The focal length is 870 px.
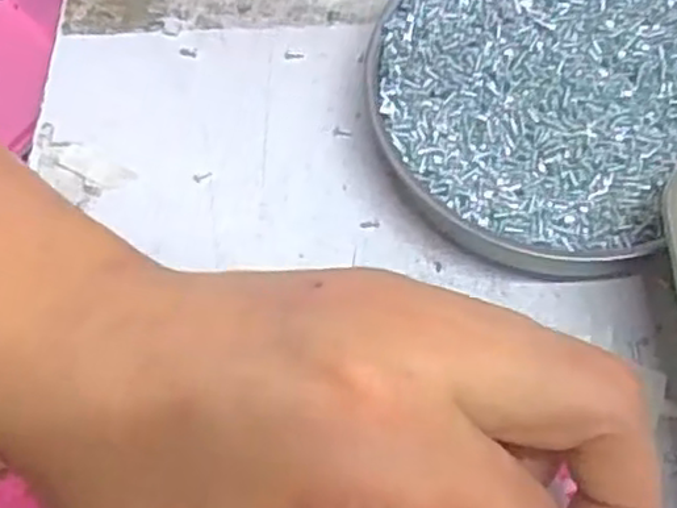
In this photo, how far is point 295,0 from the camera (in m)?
0.347

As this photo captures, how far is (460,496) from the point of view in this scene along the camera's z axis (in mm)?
158

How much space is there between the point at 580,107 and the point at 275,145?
0.110m

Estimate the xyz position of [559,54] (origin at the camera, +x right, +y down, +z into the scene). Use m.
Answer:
(0.078, -0.070, 0.302)

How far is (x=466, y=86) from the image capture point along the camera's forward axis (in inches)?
11.78

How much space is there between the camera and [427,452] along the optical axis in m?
0.157

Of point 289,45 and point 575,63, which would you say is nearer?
point 575,63

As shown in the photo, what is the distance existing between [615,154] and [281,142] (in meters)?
0.119

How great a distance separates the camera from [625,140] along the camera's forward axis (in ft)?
0.935

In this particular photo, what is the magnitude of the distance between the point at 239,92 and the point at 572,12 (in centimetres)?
12.6

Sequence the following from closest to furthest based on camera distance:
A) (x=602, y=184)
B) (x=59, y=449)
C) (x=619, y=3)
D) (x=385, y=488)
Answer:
(x=385, y=488), (x=59, y=449), (x=602, y=184), (x=619, y=3)

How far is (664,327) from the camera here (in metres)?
0.278

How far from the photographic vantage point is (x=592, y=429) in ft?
0.552

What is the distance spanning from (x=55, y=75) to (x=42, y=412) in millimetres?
196

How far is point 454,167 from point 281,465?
15.7 centimetres

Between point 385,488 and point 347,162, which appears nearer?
point 385,488

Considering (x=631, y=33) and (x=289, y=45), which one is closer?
(x=631, y=33)

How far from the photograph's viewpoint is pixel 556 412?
167 mm

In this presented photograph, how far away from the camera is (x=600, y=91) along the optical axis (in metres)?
0.296

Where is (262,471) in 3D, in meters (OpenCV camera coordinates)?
(-0.013, 0.038, 0.155)

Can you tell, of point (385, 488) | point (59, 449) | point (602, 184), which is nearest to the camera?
point (385, 488)

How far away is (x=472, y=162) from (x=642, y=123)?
5.9 centimetres

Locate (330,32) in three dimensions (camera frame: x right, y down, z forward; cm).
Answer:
(-0.3, -8.6, 34.0)
